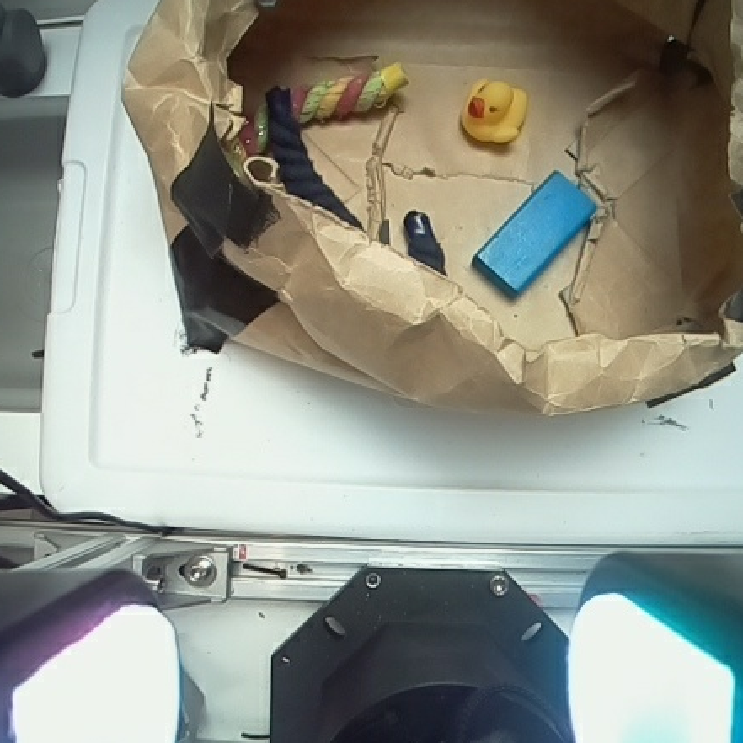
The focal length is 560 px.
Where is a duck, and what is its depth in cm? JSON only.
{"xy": [496, 113], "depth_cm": 27.2}
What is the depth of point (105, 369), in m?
0.284
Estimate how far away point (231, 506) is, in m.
0.277
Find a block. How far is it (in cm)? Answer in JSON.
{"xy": [536, 235], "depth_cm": 27.5}
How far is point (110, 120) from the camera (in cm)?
29.2
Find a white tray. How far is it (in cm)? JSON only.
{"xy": [398, 450], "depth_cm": 27.9}
